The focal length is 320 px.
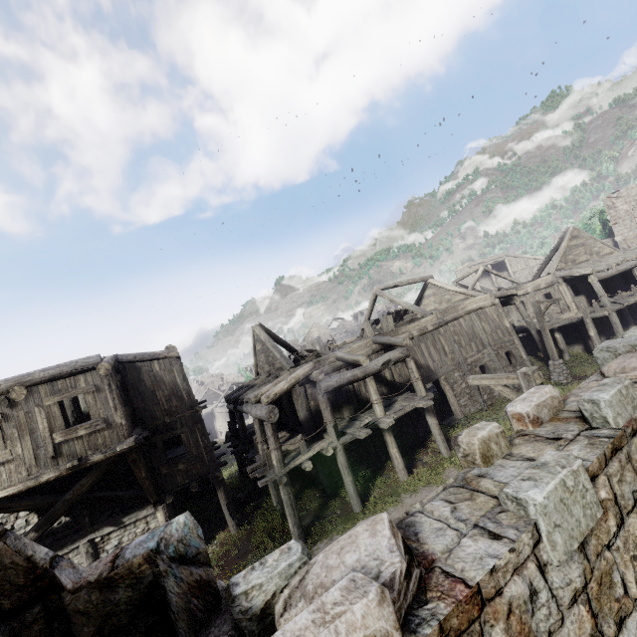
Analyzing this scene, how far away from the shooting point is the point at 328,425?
12375mm

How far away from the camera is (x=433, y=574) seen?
172cm

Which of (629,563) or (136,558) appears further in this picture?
(629,563)

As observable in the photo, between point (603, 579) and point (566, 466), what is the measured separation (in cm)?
73

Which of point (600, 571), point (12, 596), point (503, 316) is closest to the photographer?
point (12, 596)

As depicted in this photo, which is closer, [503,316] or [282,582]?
[282,582]

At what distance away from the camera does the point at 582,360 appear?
2038 cm

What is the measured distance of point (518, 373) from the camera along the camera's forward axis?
6.50 meters

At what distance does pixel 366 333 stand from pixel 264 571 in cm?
1743

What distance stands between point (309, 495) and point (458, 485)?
44.7 feet

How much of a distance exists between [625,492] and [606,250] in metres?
32.4

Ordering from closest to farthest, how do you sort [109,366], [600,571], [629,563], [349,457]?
[600,571] → [629,563] → [109,366] → [349,457]

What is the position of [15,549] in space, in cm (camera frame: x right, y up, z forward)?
(-136, -104, 142)

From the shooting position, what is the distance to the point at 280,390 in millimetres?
12281

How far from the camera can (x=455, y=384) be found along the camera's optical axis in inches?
694

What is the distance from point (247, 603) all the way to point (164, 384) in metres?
13.3

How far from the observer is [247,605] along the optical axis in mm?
1589

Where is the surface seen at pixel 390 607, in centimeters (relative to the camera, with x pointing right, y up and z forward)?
(31, -122, 135)

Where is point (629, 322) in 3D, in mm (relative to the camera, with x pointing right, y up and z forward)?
(23346, -336, 23906)

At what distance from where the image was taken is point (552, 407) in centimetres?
314

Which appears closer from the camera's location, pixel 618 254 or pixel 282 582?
pixel 282 582

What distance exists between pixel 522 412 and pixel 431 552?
1.75 m

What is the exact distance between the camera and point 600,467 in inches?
91.4
